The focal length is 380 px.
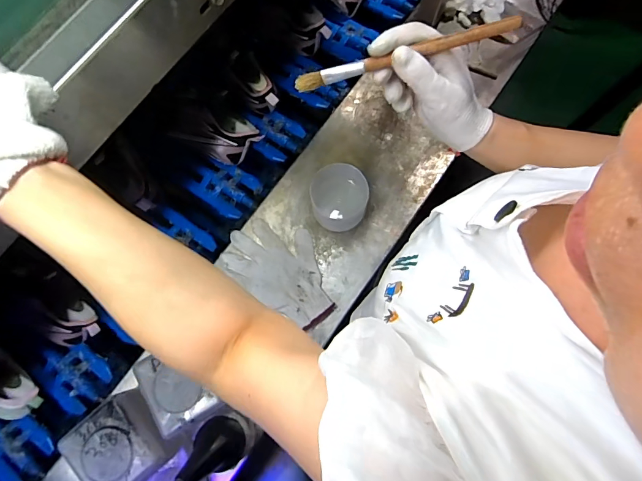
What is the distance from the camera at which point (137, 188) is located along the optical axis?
2.127 ft

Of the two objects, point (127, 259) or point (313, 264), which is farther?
point (313, 264)

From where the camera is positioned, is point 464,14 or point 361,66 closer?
point 361,66

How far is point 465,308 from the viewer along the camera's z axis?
0.24 m

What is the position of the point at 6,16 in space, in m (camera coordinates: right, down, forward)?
(-0.273, -0.195, 0.326)

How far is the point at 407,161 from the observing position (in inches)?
27.17

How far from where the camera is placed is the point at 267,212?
0.67 metres

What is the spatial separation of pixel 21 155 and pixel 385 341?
0.27 metres

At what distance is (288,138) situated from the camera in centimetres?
74.3

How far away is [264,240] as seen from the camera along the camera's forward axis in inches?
25.95

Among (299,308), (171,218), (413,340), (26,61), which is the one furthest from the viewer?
(171,218)

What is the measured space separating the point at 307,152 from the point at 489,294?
534 mm

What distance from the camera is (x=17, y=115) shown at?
0.862 ft

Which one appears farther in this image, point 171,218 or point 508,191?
point 171,218

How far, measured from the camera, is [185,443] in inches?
22.06

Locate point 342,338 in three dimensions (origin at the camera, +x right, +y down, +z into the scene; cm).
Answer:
(1.2, 5.5, 20.9)

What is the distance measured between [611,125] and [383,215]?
0.64 meters

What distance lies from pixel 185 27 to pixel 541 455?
1.464 feet

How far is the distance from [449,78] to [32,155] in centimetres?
33.1

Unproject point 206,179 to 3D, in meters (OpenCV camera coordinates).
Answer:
(-0.223, -0.119, 0.731)

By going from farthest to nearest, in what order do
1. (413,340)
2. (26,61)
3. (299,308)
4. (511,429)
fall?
1. (299,308)
2. (26,61)
3. (413,340)
4. (511,429)

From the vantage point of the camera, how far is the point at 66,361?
656 millimetres

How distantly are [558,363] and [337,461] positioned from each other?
11.1 centimetres
